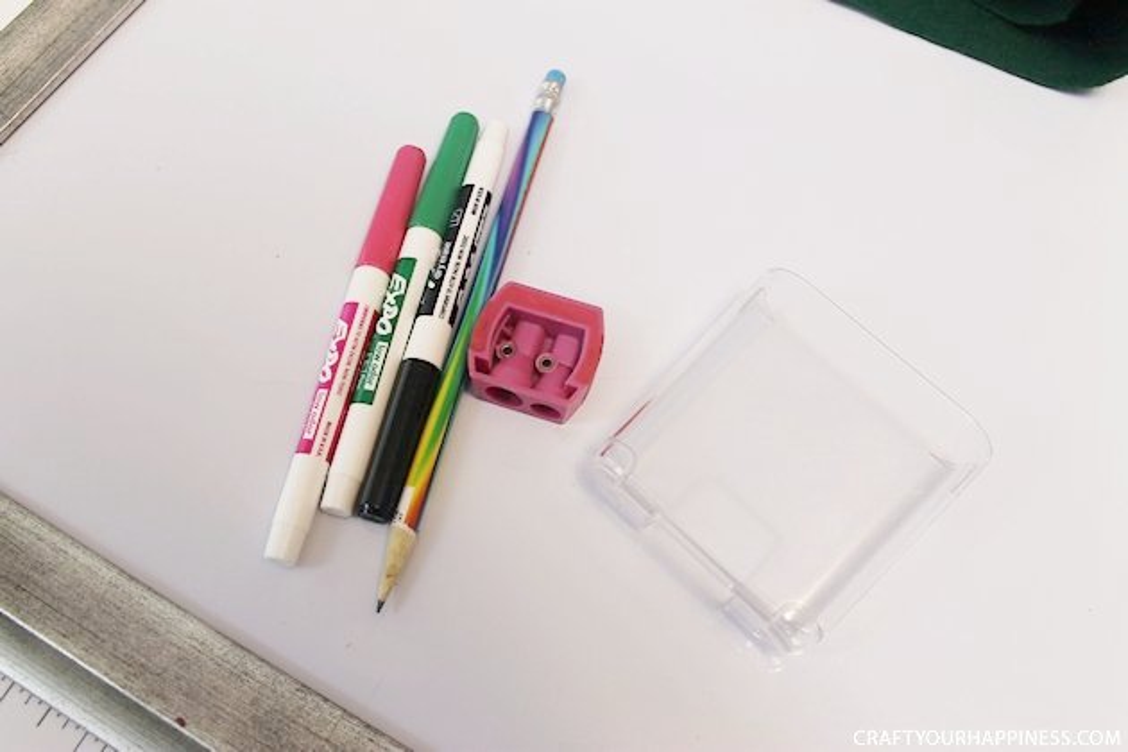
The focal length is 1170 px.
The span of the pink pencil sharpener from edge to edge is 1.6 in.
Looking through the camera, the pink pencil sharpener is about 14.2 in away.
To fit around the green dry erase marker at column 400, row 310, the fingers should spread 0.4 in.
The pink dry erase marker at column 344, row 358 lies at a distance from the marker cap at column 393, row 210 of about 2.1 in.
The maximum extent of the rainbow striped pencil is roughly 6.8 in.
